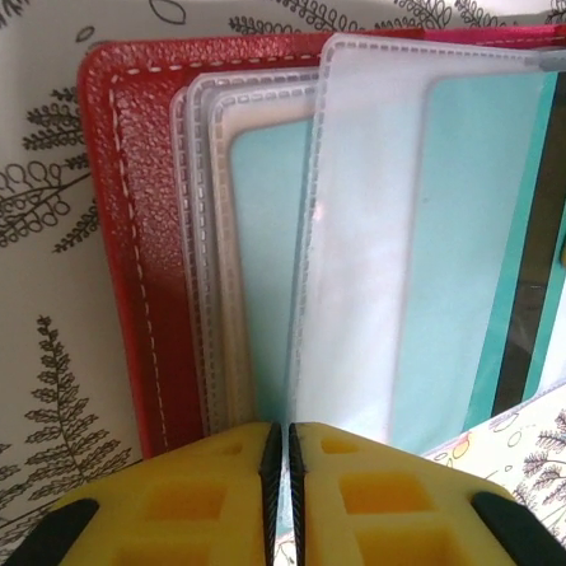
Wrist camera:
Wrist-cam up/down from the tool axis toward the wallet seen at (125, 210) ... up
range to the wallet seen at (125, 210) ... 0.067 m
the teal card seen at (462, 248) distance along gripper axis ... 0.022 m
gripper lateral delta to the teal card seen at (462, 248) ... right 0.036 m
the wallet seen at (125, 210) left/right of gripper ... left
